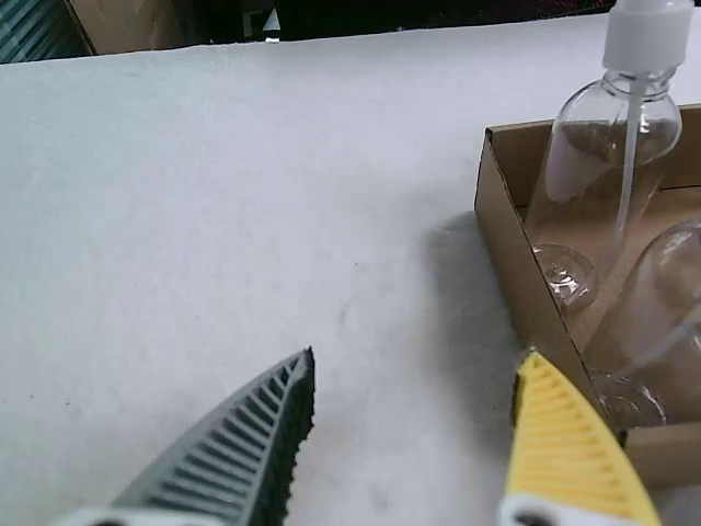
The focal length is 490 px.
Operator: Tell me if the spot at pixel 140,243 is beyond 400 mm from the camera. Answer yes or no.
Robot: no
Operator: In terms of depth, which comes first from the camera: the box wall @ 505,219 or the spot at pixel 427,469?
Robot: spot at pixel 427,469
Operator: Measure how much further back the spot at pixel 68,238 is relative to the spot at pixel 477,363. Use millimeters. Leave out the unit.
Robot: 80
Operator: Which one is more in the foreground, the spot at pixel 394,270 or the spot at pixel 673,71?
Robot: spot at pixel 673,71
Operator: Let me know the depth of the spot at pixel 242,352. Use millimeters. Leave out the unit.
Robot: 253
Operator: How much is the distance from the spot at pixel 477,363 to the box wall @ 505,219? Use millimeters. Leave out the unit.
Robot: 71
